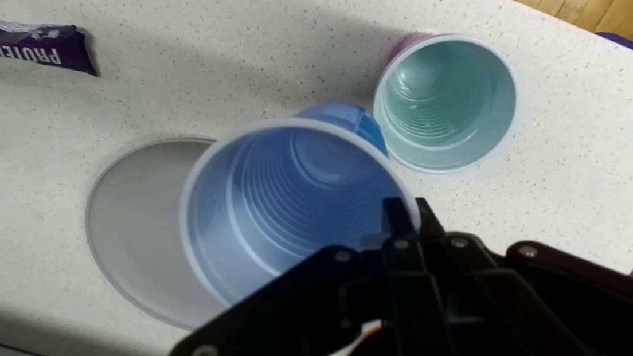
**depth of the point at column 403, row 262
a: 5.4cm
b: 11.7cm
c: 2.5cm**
b

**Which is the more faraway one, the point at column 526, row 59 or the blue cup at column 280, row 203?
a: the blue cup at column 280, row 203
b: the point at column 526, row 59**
b

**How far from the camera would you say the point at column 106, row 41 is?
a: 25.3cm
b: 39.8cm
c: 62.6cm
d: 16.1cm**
b

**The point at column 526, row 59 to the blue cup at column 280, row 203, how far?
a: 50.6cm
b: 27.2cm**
b

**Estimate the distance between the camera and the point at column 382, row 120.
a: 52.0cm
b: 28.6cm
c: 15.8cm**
b

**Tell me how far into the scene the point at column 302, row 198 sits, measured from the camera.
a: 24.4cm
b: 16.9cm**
a

